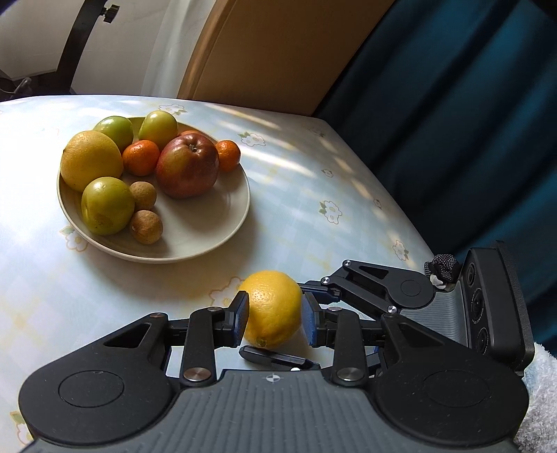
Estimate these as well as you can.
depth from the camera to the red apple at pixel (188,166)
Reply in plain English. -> Roughly 211 mm from the viewpoint.
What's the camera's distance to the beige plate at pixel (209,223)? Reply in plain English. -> 249 mm or so.
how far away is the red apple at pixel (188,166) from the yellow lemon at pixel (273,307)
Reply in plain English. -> I get 138 mm.
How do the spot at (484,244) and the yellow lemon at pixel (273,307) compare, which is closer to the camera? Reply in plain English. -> The nearer one is the yellow lemon at pixel (273,307).
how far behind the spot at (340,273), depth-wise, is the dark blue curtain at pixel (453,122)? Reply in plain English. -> 193 mm, approximately.
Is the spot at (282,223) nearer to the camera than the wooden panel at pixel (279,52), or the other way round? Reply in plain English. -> The spot at (282,223).
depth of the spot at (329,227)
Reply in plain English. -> I'd say 343 mm.
